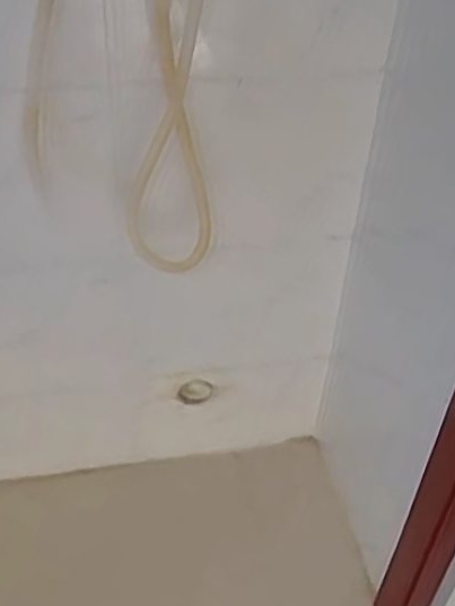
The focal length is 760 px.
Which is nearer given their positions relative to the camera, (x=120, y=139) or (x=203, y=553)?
(x=120, y=139)

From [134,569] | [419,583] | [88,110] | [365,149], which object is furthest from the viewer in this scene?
[134,569]

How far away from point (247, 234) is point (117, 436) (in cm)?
50.4

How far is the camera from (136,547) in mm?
1495

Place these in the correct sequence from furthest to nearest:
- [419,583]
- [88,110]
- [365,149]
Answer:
[419,583] > [365,149] > [88,110]

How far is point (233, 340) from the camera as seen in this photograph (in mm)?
1427

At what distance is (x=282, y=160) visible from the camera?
117.1cm

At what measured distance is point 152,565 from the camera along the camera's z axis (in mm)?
1471

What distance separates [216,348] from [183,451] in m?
0.291

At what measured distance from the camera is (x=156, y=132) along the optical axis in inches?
39.78

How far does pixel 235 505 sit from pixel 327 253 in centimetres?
56.6

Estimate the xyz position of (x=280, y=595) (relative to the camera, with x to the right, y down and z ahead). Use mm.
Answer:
(99, 545, 1407)

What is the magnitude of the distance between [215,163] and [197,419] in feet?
1.823

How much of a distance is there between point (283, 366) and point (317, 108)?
547 millimetres

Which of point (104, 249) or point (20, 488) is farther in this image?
point (20, 488)

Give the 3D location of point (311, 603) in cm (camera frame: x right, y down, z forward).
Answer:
(15.4, 55.4, 139.1)

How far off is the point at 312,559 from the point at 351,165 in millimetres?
752

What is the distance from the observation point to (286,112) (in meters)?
1.095

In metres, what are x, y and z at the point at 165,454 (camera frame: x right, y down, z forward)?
(-0.130, 0.319, 1.597)

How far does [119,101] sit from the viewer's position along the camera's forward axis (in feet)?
3.264

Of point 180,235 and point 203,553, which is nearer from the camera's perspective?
point 180,235

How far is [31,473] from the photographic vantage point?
1.510 meters

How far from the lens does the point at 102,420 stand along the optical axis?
145.3 cm
